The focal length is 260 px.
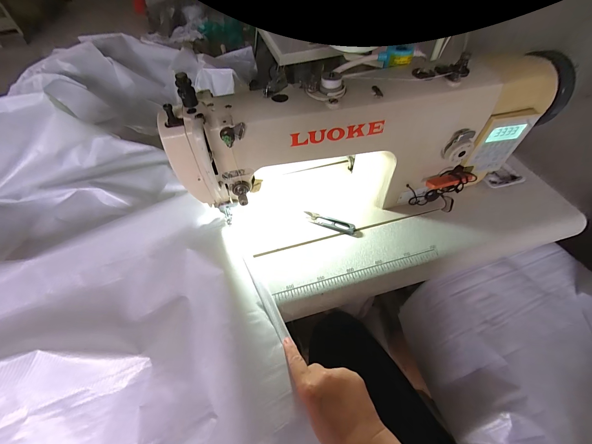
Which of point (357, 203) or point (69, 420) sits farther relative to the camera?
point (357, 203)

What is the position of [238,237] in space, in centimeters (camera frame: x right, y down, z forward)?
(-10.1, 2.8, 45.6)

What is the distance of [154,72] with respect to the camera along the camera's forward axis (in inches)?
45.99

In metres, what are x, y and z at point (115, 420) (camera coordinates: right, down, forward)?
(-0.212, 0.233, 0.306)

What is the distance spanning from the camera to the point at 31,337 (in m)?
0.31

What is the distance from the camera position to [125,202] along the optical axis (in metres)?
0.43

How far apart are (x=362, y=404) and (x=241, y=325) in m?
0.17

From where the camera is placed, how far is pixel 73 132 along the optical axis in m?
0.45

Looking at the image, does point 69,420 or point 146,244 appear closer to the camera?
point 69,420

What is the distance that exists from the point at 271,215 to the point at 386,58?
0.32 m

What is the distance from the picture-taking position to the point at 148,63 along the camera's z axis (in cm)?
116.3

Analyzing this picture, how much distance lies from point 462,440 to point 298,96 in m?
0.68

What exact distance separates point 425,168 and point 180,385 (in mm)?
492

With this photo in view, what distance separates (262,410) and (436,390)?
0.44m

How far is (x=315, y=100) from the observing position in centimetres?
32.4

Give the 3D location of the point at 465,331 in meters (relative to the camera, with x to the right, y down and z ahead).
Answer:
(0.357, 0.230, 0.547)

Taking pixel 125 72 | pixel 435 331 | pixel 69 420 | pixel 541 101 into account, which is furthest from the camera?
pixel 125 72

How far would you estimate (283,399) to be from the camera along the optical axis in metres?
0.32

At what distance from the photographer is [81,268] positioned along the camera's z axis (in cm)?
36.0

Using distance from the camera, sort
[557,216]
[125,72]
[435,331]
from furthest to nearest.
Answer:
[125,72] > [435,331] > [557,216]

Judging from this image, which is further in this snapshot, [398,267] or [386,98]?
[398,267]

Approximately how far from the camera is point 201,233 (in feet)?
1.48
